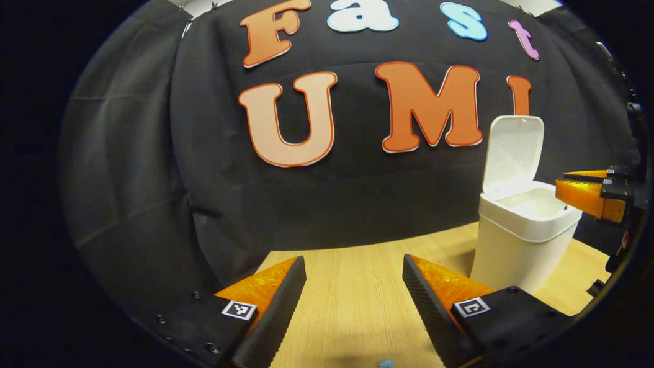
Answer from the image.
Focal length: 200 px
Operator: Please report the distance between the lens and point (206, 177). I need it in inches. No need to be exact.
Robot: 23 inches
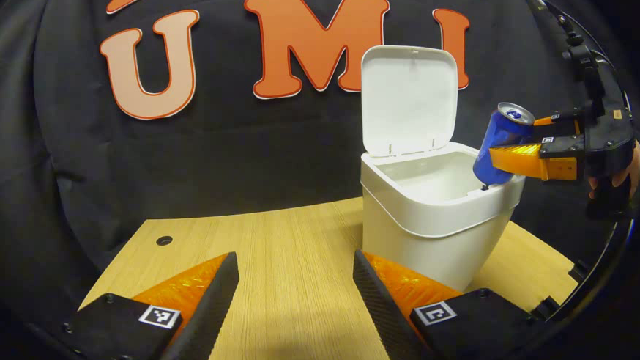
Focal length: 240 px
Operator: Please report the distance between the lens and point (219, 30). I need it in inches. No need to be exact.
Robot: 15 inches
